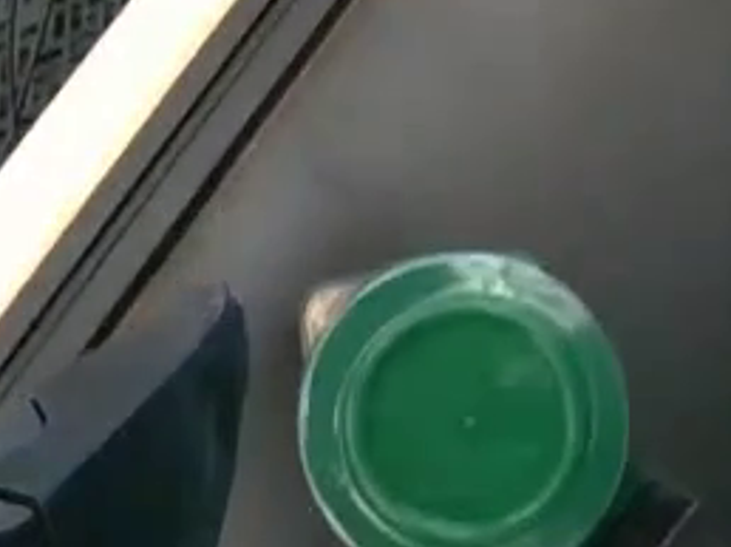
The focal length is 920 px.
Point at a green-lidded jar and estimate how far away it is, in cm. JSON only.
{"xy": [463, 386], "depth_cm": 12.3}
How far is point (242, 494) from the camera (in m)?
0.224
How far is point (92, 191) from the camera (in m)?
0.209
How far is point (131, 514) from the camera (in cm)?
7.1
